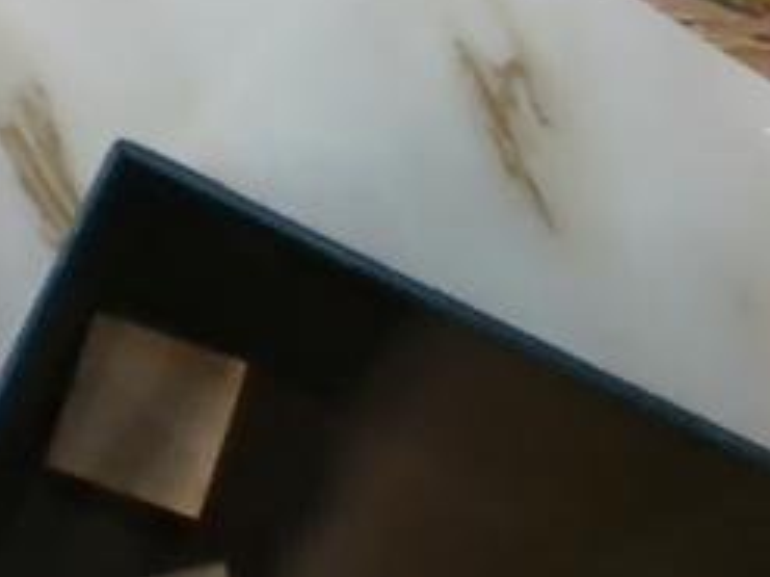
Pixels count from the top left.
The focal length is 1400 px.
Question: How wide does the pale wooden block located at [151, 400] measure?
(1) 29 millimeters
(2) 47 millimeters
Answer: (1) 29 millimeters

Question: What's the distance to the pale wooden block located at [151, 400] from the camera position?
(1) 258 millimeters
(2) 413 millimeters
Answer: (1) 258 millimeters

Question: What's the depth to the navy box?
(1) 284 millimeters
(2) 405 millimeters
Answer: (1) 284 millimeters

